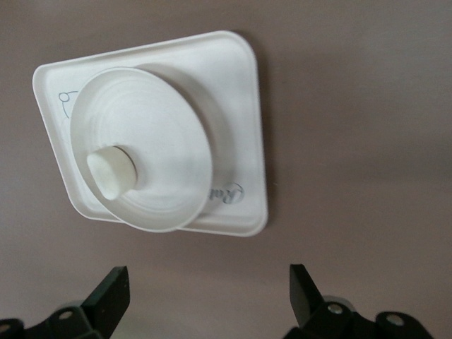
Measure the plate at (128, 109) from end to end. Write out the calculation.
Physical span ~ 20.2 cm
Edges: (102, 71), (180, 227)
Span in the image = sqrt((180 - 102)**2 + (227 - 71)**2) = 174 px
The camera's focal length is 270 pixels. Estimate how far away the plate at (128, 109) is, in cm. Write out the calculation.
Depth = focal length * physical span / span in the image = 270 * 20.2 / 174 = 31.3 cm
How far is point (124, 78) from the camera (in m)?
0.302
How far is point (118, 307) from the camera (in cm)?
13.4
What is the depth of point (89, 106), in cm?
33.0
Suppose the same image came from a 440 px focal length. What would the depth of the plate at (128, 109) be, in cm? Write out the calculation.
Depth = focal length * physical span / span in the image = 440 * 20.2 / 174 = 51.1 cm
